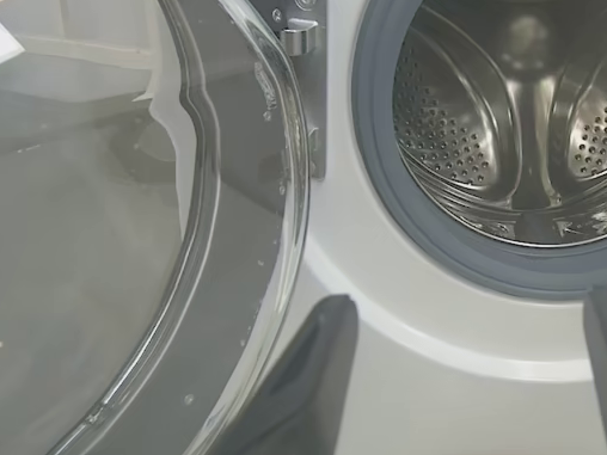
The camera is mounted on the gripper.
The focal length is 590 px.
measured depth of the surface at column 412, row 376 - 20.9 inches
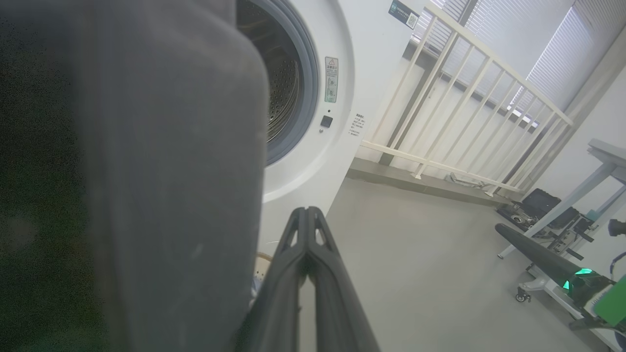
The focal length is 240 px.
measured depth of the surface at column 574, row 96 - 87.0 inches
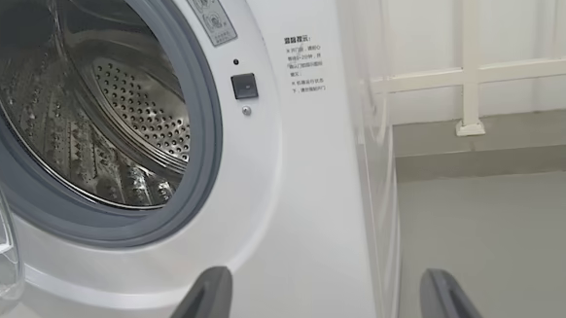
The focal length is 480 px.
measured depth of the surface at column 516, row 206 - 41.0 inches
